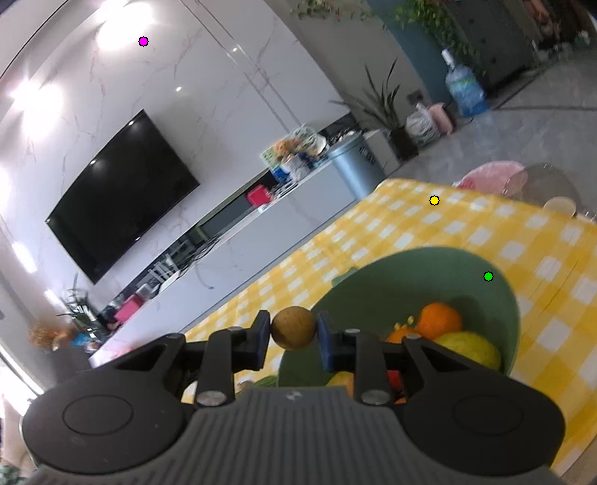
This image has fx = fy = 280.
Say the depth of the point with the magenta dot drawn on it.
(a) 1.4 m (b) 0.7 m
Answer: a
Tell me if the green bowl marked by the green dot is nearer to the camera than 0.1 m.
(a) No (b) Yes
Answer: a
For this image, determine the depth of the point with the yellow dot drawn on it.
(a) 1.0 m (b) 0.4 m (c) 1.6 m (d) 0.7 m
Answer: b
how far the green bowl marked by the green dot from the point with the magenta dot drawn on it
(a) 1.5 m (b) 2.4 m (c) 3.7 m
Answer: b
